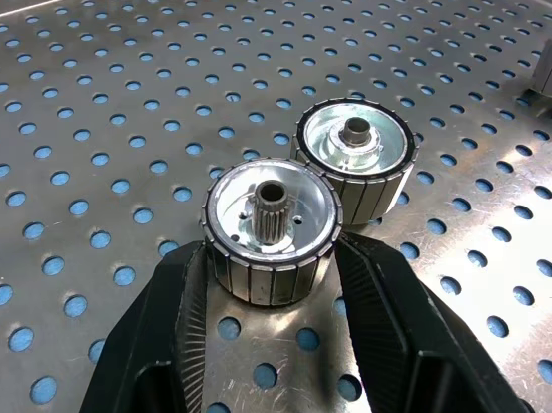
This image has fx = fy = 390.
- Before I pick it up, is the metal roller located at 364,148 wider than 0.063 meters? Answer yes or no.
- no
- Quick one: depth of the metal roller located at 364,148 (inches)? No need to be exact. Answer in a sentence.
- The metal roller located at 364,148 has a depth from the camera of 5 inches.
